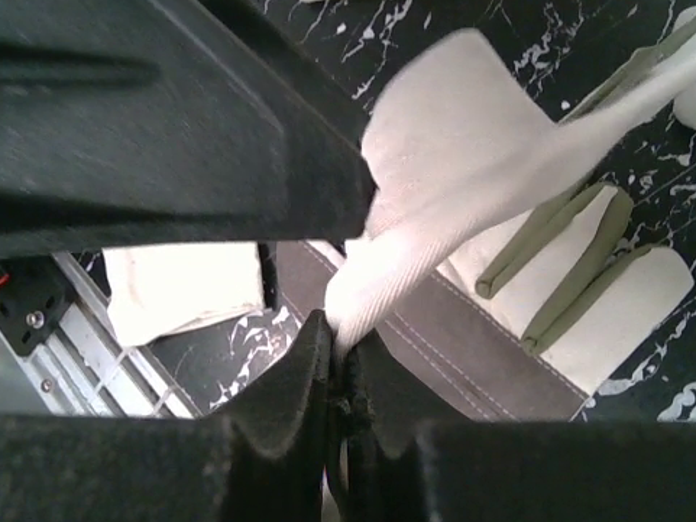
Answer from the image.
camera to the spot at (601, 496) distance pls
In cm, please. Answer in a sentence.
Measured from the camera, the spot at (601, 496) is 3.1 cm away.
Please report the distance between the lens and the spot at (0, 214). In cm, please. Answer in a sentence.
Measured from the camera, the spot at (0, 214) is 8.0 cm away.
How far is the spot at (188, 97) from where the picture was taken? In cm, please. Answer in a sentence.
From the viewpoint of this photo, the spot at (188, 97) is 7.5 cm away.
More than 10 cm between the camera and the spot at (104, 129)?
Nope.
